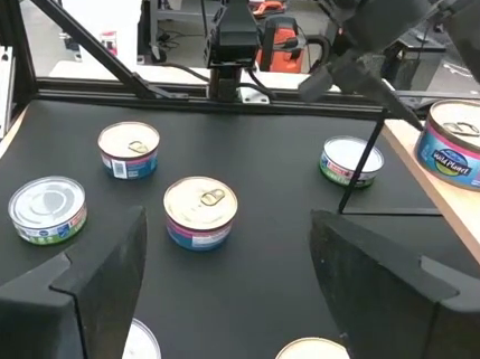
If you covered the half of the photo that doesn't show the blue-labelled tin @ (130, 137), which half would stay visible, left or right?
Left.

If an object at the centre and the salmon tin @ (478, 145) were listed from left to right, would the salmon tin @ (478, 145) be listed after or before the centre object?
After.

